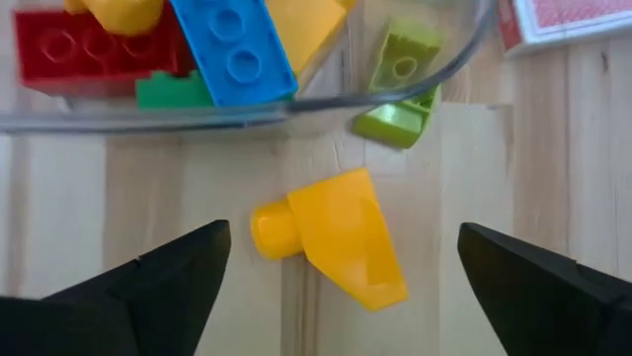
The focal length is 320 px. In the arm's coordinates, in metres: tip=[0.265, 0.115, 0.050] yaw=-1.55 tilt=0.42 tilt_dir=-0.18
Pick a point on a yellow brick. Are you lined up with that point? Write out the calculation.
Yellow brick: pixel (331, 238)
Spot straight below the gripper: (333, 226)
Offset right in the picture ≈ -0.001 m
Offset up in the picture ≈ -0.006 m
Picture right, in the arm's axes = (cos(yaw), sin(yaw)) = (cos(-1.55), sin(-1.55)) = (0.021, -1.000)
Picture up, in the arm's axes = (-sin(yaw), cos(yaw)) = (1.000, 0.021)
Move = offset right * picture right + offset up * picture up = -0.001 * (0.021, -1.000) + (-0.006) * (1.000, 0.021) = (-0.006, 0.001) m
Target = tip + move = (0.265, 0.115) + (-0.006, 0.001) = (0.259, 0.116) m
Distance to move = sqrt((-0.006)^2 + 0.001^2) = 0.006 m
Lined up (within 0.02 m)? 0.006 < 0.02, so yes
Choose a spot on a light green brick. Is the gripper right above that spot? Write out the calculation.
Light green brick: pixel (401, 75)
Spot straight below the gripper: (333, 226)
Offset right in the picture ≈ 0.035 m
Offset up in the picture ≈ 0.072 m
Picture right, in the arm's axes = (cos(yaw), sin(yaw)) = (cos(-1.55), sin(-1.55)) = (0.021, -1.000)
Picture up, in the arm's axes = (-sin(yaw), cos(yaw)) = (1.000, 0.021)
Move = offset right * picture right + offset up * picture up = 0.035 * (0.021, -1.000) + 0.072 * (1.000, 0.021) = (0.073, -0.033) m
Target = tip + move = (0.265, 0.115) + (0.073, -0.033) = (0.338, 0.082) m
Distance to move = sqrt(0.073^2 + (-0.033)^2) = 0.080 m
Lined up (within 0.02 m)? 0.080 >= 0.02, so no
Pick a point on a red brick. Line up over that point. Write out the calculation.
Red brick: pixel (84, 54)
Spot straight below the gripper: (333, 226)
Offset right in the picture ≈ -0.108 m
Offset up in the picture ≈ 0.073 m
Picture right, in the arm's axes = (cos(yaw), sin(yaw)) = (cos(-1.55), sin(-1.55)) = (0.021, -1.000)
Picture up, in the arm's axes = (-sin(yaw), cos(yaw)) = (1.000, 0.021)
Move = offset right * picture right + offset up * picture up = -0.108 * (0.021, -1.000) + 0.073 * (1.000, 0.021) = (0.071, 0.110) m
Target = tip + move = (0.265, 0.115) + (0.071, 0.110) = (0.336, 0.225) m
Distance to move = sqrt(0.071^2 + 0.110^2) = 0.131 m
Lined up already (within 0.02 m)? 0.131 >= 0.02, so no
